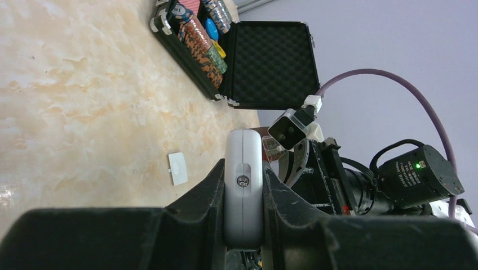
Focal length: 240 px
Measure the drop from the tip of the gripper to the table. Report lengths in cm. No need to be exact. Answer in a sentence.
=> To bring its tips level with the table, the hand must descend 19 centimeters.
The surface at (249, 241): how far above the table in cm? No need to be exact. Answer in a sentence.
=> Relative to the table, the height of the surface at (249, 241) is 20 centimeters.
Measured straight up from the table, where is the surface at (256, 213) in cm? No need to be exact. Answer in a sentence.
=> Relative to the table, the height of the surface at (256, 213) is 21 centimeters.
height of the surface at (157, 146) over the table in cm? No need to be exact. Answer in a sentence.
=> The surface at (157, 146) is 0 centimeters above the table.
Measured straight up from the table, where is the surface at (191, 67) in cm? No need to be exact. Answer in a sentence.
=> Measured up from the table, the surface at (191, 67) is at 2 centimeters.
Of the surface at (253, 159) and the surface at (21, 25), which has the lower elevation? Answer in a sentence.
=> The one that's lower is the surface at (21, 25).
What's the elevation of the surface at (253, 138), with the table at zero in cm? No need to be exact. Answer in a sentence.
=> Measured up from the table, the surface at (253, 138) is at 21 centimeters.
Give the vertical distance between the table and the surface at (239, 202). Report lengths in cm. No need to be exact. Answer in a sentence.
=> Measured up from the table, the surface at (239, 202) is at 20 centimeters.
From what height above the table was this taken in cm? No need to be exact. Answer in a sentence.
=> The camera is 24 centimeters above the table.
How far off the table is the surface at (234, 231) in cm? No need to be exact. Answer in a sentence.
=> Measured up from the table, the surface at (234, 231) is at 20 centimeters.
